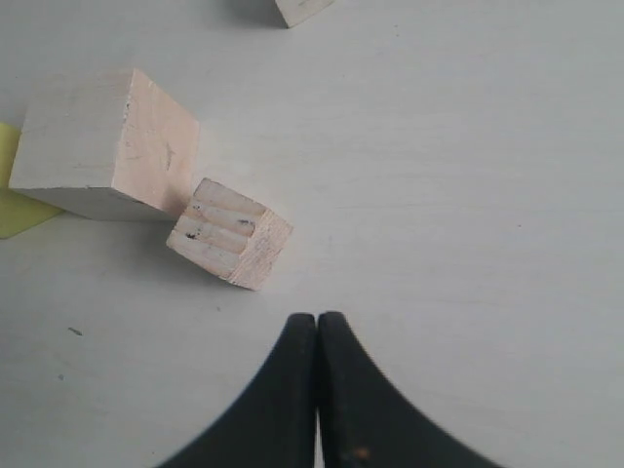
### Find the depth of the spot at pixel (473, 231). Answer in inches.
11.5 in

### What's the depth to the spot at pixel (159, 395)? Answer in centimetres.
32.7 cm

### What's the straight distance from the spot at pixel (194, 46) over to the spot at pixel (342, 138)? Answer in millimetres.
159 mm

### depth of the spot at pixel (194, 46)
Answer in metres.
0.398 m

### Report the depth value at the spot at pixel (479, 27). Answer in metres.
0.327 m

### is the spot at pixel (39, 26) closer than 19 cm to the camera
No

